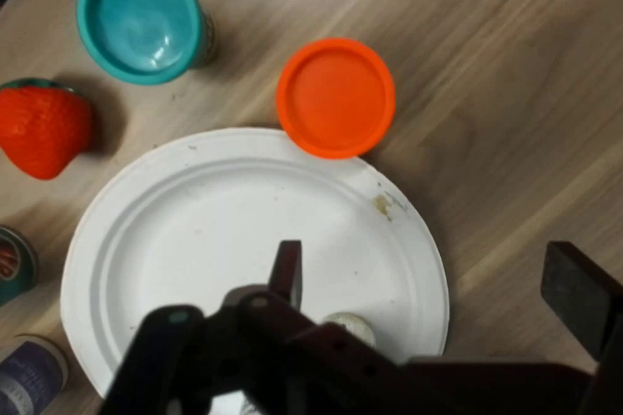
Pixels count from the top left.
For a 2 centimeters opening, is the orange lid narrow enough? Yes or no?
Answer: no
